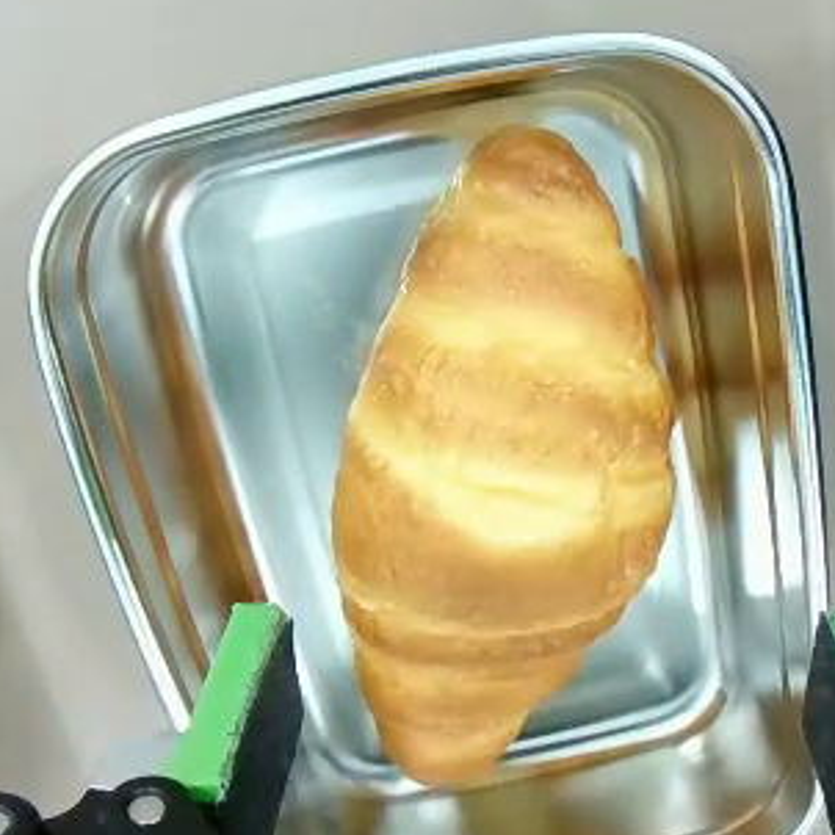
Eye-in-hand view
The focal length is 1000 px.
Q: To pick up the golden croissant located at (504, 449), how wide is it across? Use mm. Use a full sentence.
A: Measured across, the golden croissant located at (504, 449) comes to 65mm.
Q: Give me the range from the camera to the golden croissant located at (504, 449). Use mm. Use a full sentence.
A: The golden croissant located at (504, 449) has a depth from the camera of 176mm.
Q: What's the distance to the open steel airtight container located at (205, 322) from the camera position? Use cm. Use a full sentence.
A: The z-distance from the camera to the open steel airtight container located at (205, 322) is 20.5cm.
